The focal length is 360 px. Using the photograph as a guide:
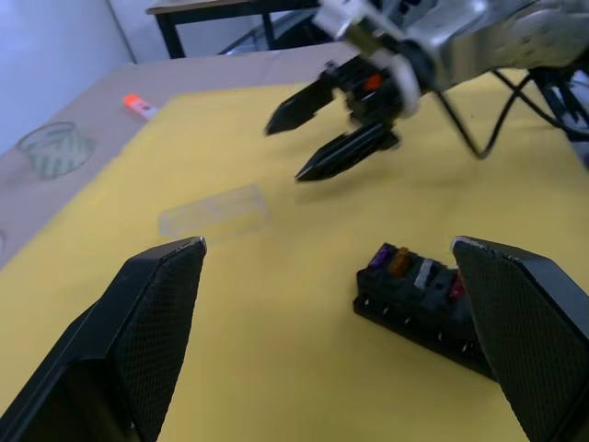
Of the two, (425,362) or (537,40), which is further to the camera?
(537,40)

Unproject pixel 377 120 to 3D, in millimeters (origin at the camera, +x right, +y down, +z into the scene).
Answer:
(65, -74, 278)

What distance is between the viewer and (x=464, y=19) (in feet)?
0.87

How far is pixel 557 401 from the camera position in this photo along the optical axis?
62mm

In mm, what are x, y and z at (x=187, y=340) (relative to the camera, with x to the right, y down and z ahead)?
(-24, 28, 85)

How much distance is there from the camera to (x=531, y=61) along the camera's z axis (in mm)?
290

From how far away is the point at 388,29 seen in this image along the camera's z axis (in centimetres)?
26.7

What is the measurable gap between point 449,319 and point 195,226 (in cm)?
22.2

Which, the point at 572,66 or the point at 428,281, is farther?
the point at 572,66

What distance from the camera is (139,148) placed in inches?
18.25

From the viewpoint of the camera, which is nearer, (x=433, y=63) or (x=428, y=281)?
(x=428, y=281)

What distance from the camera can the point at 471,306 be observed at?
0.306 feet

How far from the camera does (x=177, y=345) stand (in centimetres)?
7.8

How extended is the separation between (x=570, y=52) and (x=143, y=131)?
47.3cm

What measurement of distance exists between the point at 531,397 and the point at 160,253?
7.9 centimetres

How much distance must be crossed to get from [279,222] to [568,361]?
259 millimetres

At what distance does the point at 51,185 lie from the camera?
17.62 inches

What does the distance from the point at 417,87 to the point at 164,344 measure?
0.855 feet

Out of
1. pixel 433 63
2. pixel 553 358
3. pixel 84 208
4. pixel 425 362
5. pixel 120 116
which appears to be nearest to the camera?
pixel 553 358

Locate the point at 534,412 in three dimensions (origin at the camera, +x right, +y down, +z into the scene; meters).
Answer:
(0.046, 0.037, 0.068)

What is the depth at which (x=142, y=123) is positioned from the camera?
0.53 metres

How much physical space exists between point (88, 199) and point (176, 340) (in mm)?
382

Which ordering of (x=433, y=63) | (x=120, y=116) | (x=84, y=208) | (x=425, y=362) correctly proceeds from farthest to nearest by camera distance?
(x=120, y=116) → (x=84, y=208) → (x=433, y=63) → (x=425, y=362)
